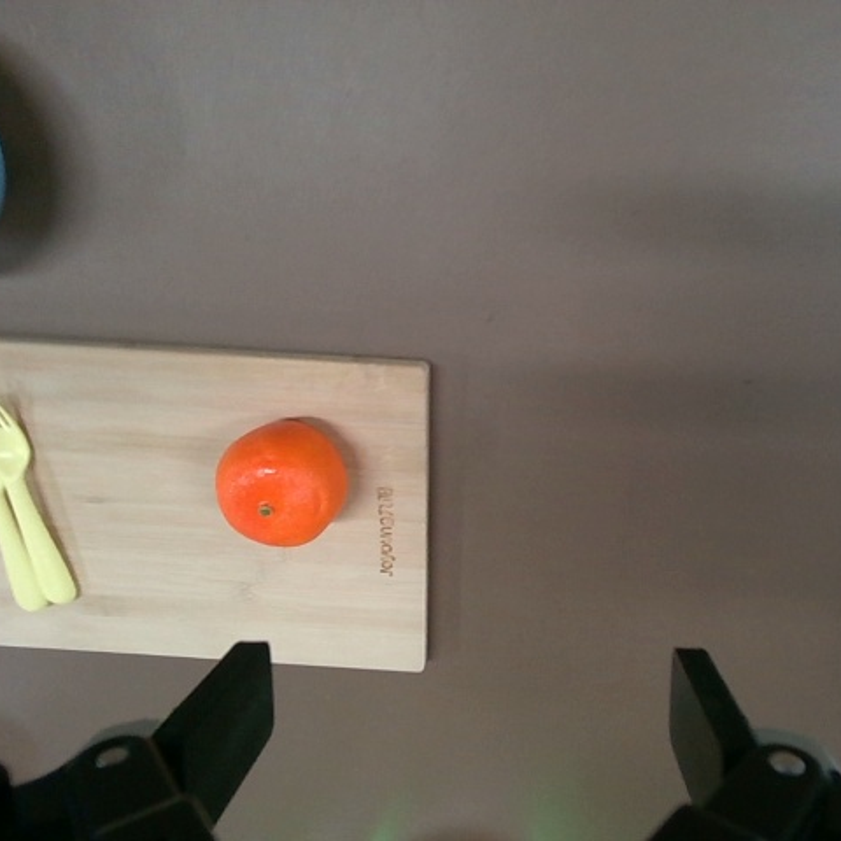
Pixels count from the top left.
<question>What's the actual width across the orange?</question>
<answer>7.4 centimetres.</answer>
<question>Find the depth of the orange.</question>
<answer>38.6 centimetres.</answer>
